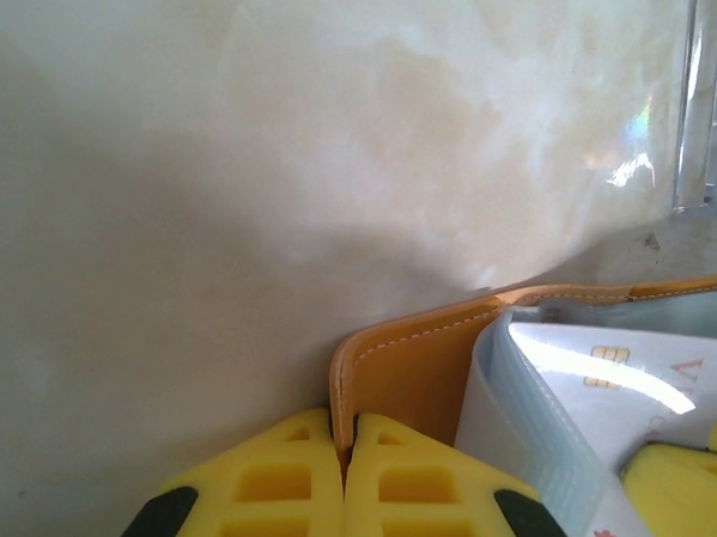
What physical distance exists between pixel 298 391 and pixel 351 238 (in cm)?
3.0

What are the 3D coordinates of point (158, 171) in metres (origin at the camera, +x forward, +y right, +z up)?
(0.063, -0.027, 0.013)

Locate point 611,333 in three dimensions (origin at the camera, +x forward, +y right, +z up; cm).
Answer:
(10.7, 5.7, -1.5)

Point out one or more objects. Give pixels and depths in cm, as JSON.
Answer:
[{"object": "pale chip card", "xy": [619, 377], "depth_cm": 11.2}]

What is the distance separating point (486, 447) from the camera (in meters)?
0.10

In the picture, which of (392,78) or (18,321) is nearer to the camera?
(18,321)

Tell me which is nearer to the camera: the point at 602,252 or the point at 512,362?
the point at 512,362

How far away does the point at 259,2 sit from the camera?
0.06m

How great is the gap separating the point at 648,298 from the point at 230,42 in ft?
0.40

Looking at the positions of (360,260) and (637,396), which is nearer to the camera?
(360,260)

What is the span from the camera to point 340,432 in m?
0.08

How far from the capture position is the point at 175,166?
64 millimetres

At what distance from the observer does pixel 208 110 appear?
6.4 cm

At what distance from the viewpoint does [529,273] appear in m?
0.12

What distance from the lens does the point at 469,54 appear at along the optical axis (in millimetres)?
86

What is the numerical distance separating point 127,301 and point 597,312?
111 mm

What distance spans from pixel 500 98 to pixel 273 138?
0.05 metres

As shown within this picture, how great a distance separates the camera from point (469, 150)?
0.09m
